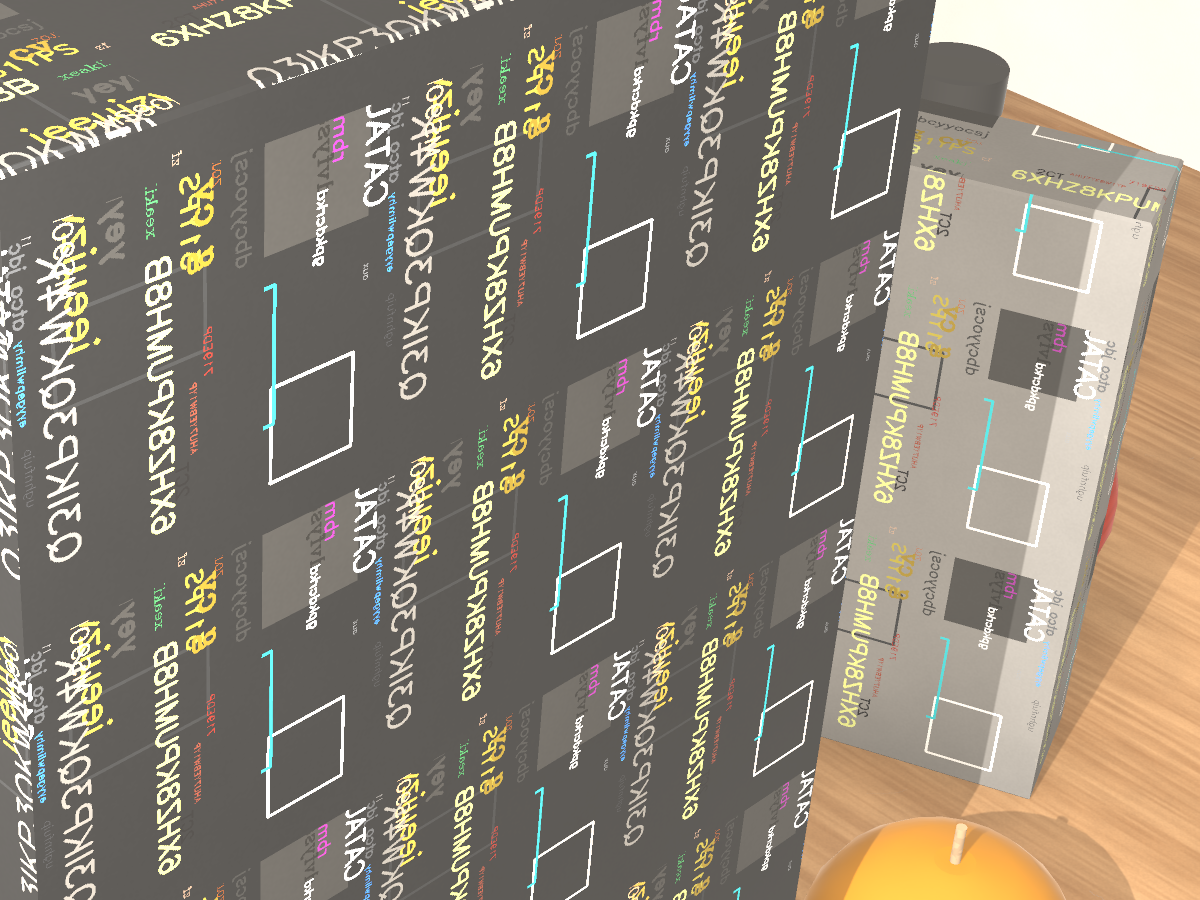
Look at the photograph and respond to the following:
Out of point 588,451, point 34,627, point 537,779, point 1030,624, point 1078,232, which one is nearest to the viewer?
point 34,627

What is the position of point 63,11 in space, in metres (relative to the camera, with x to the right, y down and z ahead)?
(-0.071, -0.058, 0.350)

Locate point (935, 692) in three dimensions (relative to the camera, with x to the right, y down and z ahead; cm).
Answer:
(9.0, 6.5, 71.1)

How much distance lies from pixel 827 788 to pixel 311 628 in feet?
1.131

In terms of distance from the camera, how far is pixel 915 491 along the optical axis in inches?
26.83

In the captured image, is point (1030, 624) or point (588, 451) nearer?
point (588, 451)

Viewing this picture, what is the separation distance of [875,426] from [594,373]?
267 millimetres

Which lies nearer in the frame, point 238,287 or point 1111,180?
point 238,287

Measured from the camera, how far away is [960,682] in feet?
2.318

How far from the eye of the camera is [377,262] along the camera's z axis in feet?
1.210

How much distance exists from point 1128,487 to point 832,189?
0.428 m

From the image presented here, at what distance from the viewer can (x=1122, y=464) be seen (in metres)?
0.862

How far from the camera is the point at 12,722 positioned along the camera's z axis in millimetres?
360

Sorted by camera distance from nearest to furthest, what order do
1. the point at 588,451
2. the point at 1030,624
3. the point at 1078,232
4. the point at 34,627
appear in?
1. the point at 34,627
2. the point at 588,451
3. the point at 1078,232
4. the point at 1030,624

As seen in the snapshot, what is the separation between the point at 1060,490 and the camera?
665 mm

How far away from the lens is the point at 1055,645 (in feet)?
2.262

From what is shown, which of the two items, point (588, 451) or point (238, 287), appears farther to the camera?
point (588, 451)

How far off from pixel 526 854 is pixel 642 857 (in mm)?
38

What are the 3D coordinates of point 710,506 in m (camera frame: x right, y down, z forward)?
(0.019, 0.010, 0.463)

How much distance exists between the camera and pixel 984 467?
67.0cm

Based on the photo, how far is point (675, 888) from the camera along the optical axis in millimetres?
516

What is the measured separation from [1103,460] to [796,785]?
0.164 metres

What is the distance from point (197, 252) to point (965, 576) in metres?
0.381
